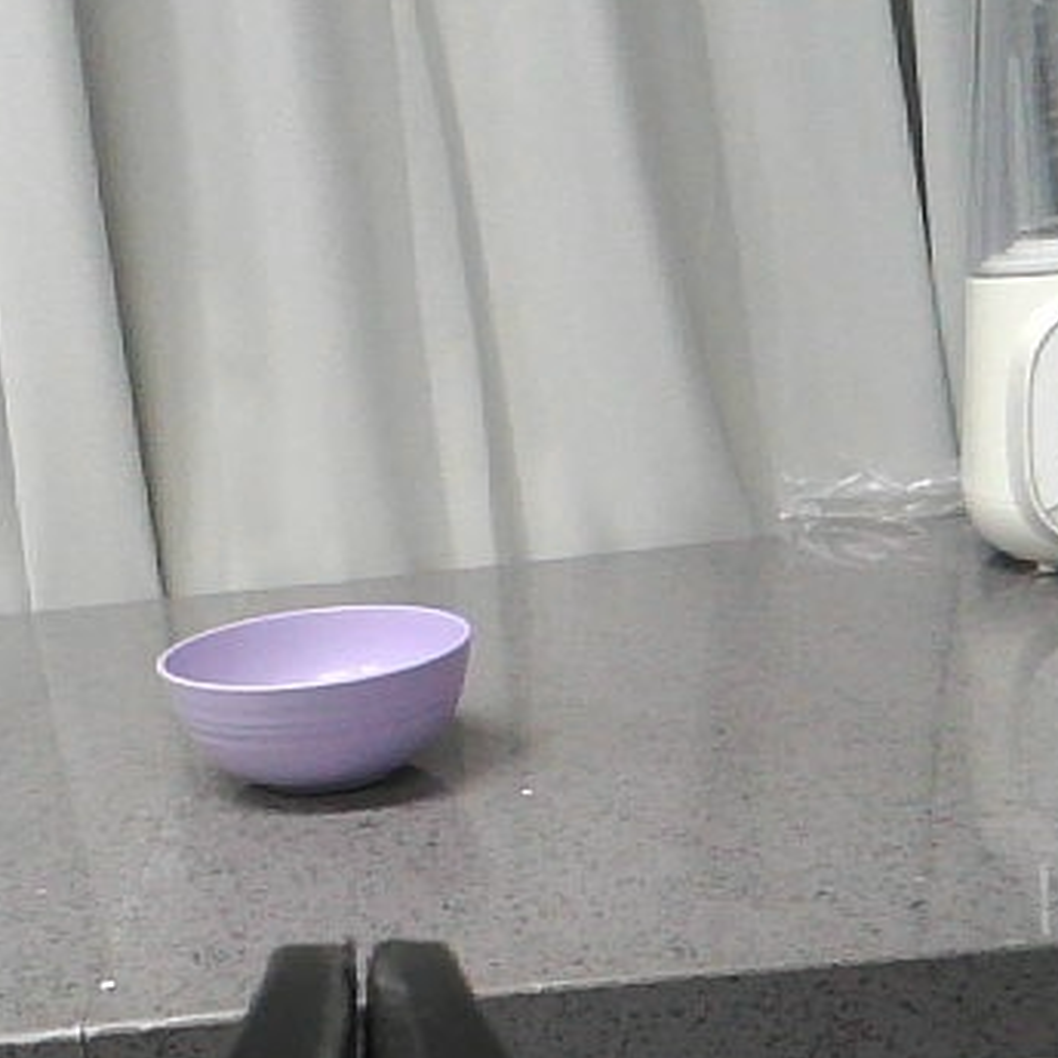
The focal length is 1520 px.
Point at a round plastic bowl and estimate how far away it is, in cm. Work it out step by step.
Position in the image: (299, 699)
Opposite edges: (177, 713), (459, 687)
Size in pixels = √((459 - 177)² + (713 - 687)²) = 283 px
Real size ≈ 11.4 cm
Depth = focal length × real size / size in pixels = 1520 × 11.4 / 283 = 61.2 cm
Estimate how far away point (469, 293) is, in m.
1.05
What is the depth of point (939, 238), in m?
1.02
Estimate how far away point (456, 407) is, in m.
1.06
